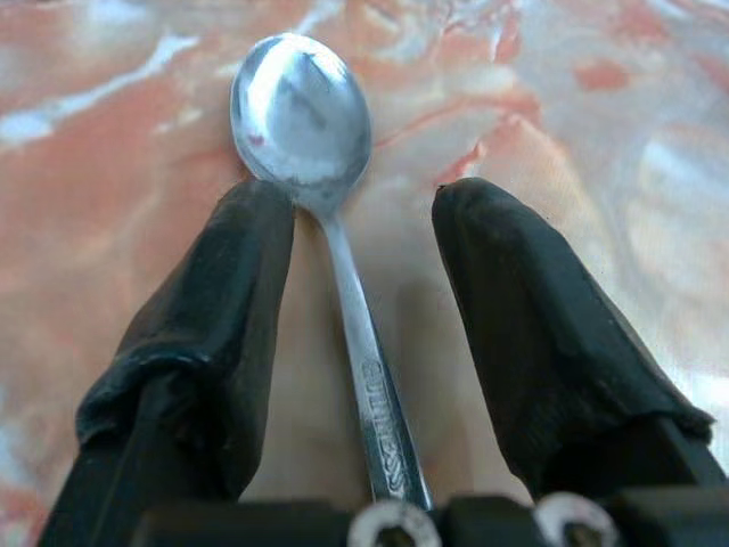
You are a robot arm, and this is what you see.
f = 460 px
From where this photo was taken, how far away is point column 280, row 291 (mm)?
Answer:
88
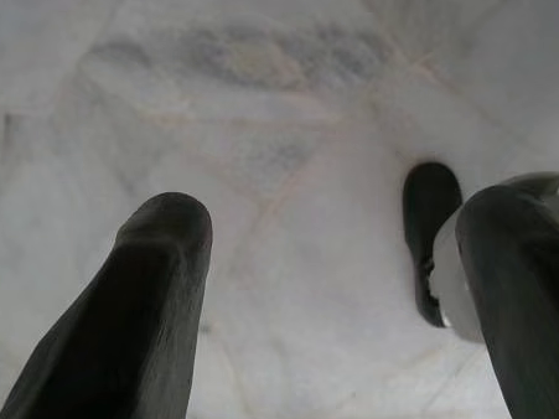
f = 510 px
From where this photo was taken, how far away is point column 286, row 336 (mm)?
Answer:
640
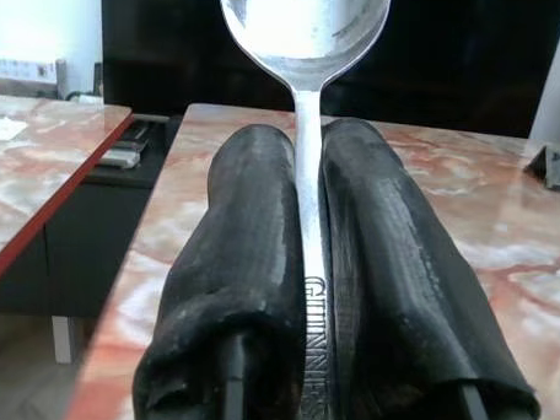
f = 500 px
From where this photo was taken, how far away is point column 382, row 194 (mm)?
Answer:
70
